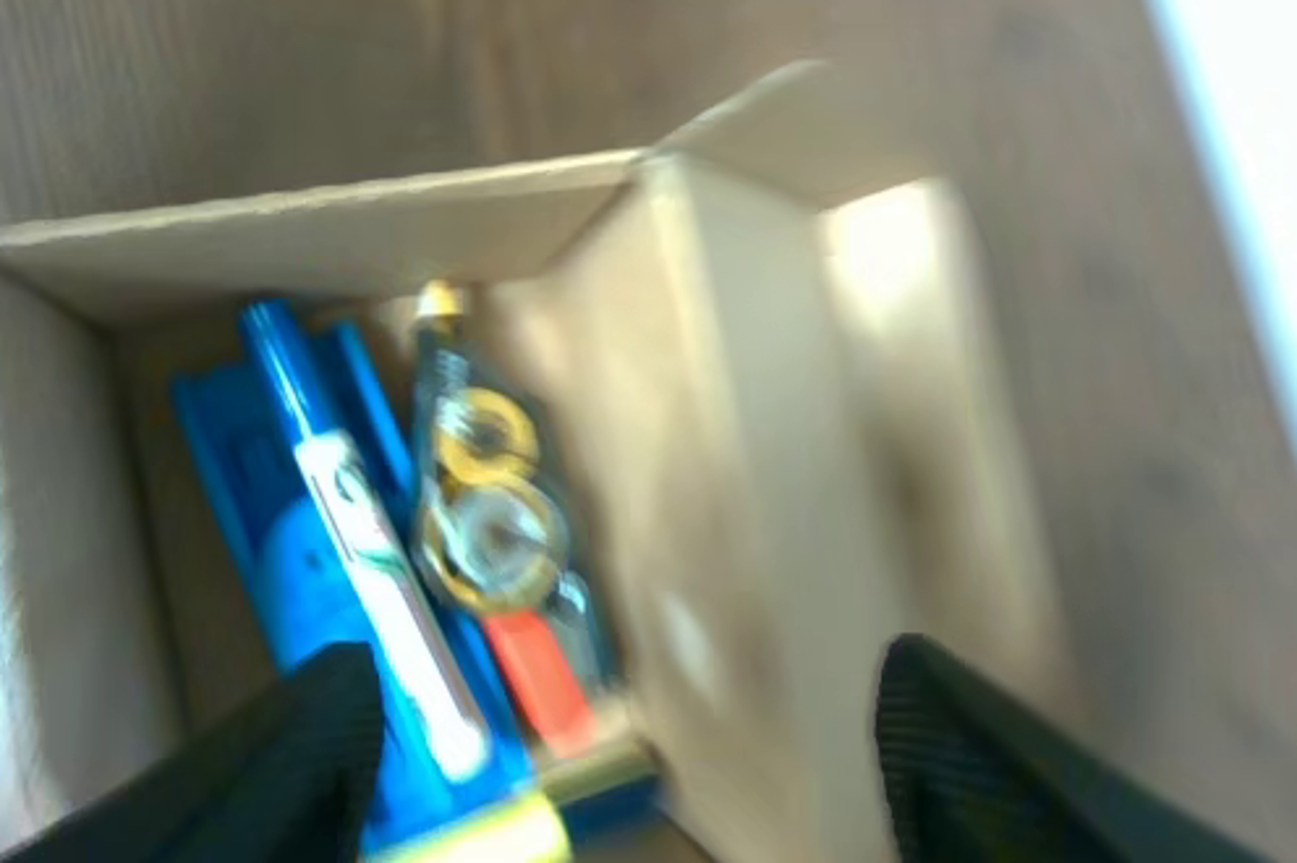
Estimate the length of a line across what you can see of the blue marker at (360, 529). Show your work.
Physical size ≈ 13.6 cm
Opposite edges: (254, 305), (475, 773)
Apparent size = √((475 - 254)² + (773 - 305)²) = 518 px
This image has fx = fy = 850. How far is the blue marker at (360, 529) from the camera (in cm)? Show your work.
Distance from the camera = focal length · physical size / apparent size = 850 · 13.6 / 518 = 22.3 cm
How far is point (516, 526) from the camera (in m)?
0.238
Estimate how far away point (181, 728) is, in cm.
23.0
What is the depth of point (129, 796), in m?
0.061
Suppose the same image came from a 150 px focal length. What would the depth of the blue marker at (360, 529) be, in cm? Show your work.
Distance from the camera = focal length · physical size / apparent size = 150 · 13.6 / 518 = 3.9 cm
